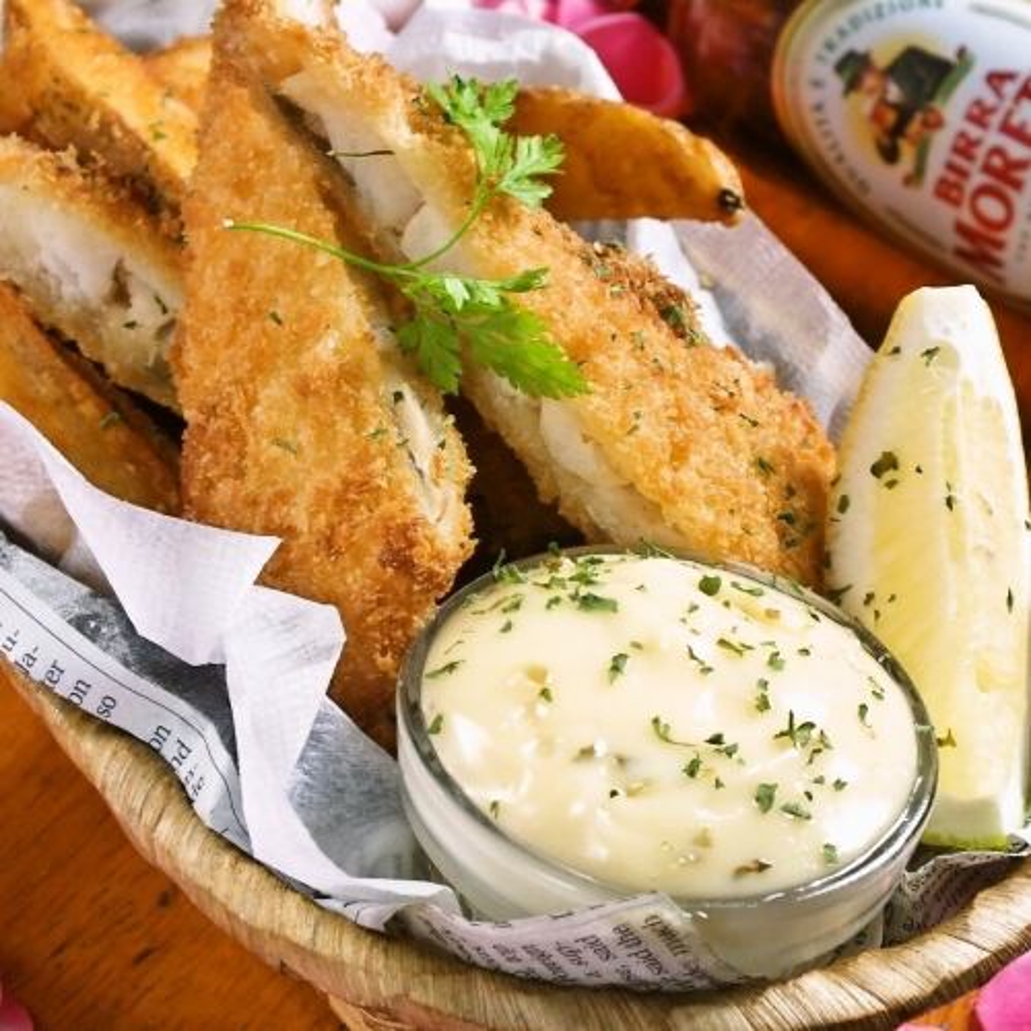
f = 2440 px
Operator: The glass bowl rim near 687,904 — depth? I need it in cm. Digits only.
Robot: 29.2
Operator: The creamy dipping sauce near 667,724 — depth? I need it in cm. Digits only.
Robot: 30.4
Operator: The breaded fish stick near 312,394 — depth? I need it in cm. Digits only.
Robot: 34.8
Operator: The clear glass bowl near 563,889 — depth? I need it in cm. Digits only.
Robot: 29.6
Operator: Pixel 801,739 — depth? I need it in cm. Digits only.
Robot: 30.7
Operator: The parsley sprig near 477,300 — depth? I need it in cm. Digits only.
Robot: 34.7
